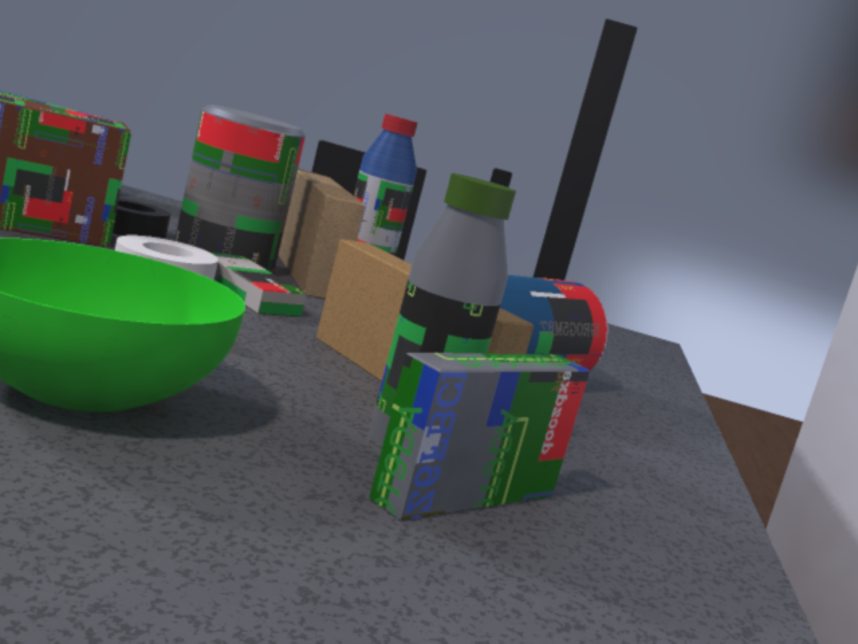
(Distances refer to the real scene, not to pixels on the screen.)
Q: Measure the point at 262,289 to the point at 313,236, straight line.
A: 0.10 m
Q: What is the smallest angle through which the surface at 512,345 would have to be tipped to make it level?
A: 90°
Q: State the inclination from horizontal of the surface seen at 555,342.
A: 87°
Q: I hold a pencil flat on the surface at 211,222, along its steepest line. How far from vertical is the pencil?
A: 0°
